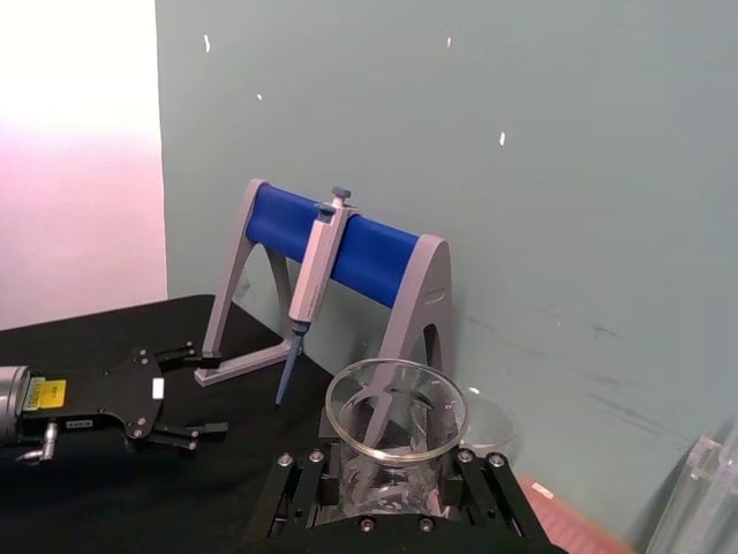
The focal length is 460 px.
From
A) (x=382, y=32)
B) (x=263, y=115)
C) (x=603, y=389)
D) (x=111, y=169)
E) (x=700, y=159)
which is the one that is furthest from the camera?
(x=111, y=169)

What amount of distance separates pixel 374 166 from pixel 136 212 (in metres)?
0.70

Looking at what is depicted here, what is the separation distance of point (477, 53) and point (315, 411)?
1.465 feet

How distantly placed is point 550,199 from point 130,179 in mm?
897

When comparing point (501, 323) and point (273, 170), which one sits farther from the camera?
point (273, 170)

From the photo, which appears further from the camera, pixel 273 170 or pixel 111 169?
pixel 111 169

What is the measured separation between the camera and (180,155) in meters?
0.94

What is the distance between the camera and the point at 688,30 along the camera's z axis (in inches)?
12.11

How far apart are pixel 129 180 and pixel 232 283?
0.57m

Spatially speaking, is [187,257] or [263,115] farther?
[187,257]

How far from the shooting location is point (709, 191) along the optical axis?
12.31 inches

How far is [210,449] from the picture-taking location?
495 millimetres

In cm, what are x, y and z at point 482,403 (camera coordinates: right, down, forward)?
(11.6, 12.5, 45.0)

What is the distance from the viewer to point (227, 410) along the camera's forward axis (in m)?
0.56

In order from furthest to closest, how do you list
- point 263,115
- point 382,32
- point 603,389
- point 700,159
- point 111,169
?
point 111,169, point 263,115, point 382,32, point 603,389, point 700,159

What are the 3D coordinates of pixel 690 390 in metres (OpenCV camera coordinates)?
(0.246, 0.086, 0.341)

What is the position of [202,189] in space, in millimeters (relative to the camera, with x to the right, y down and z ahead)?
(-320, -171, 885)

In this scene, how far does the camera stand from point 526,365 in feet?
1.44

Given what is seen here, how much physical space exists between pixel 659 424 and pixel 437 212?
276 mm

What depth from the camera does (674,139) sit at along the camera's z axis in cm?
32.3

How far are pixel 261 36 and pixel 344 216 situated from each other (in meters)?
0.40

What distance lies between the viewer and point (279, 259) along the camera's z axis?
0.62 m

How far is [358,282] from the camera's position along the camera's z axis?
0.44m
